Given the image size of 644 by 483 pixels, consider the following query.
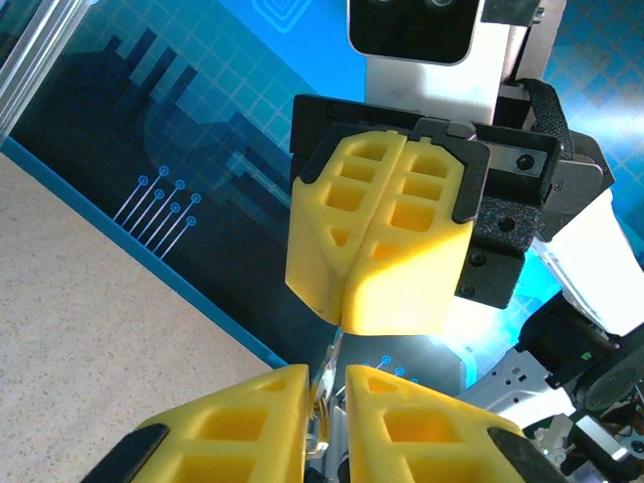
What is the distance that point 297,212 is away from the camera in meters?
0.108

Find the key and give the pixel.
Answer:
(334, 352)

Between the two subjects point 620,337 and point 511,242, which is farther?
point 620,337

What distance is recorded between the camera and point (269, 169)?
680mm

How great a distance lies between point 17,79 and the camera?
0.645 meters

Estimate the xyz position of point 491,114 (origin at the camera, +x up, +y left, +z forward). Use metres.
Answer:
(0.049, -0.065, 0.150)

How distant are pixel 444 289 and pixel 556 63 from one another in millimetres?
660

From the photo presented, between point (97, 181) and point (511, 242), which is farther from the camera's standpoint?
point (97, 181)

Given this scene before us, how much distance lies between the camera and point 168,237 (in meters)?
0.723

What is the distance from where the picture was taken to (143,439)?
0.198 ft

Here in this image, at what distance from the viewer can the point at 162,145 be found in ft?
2.245

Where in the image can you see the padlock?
(322, 408)

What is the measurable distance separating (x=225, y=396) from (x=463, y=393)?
0.413m

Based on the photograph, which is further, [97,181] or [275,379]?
[97,181]

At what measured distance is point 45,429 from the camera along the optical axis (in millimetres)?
358

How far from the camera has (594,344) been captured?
364mm

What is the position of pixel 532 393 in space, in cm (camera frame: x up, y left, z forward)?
(-14.8, -20.4, 37.5)

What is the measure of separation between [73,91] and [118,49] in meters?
0.109

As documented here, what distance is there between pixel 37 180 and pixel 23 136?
13.0cm
